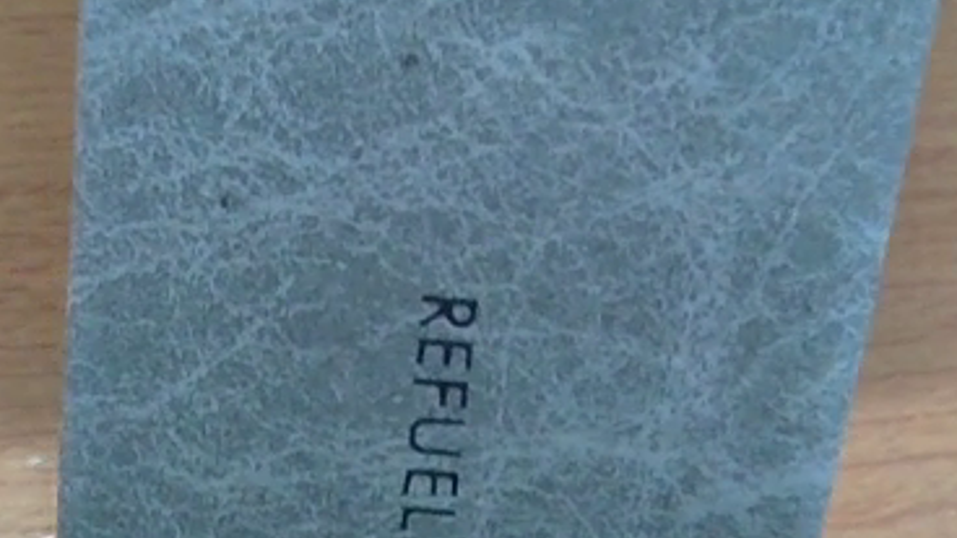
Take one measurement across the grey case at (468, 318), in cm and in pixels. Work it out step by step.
Actual size ≈ 6.3 cm
Opposite edges: (70, 300), (865, 337)
Size in the image = sqrt((865 - 70)^2 + (337 - 300)^2) = 796 px
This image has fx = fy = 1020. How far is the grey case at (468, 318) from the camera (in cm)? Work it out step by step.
Distance from the camera = focal length * actual size / size in the image = 1020 * 6.3 / 796 = 8.1 cm
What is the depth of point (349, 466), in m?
0.08
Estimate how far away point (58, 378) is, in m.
0.12
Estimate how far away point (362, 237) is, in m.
0.08
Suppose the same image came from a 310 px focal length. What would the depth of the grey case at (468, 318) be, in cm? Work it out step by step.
Distance from the camera = focal length * actual size / size in the image = 310 * 6.3 / 796 = 2.5 cm
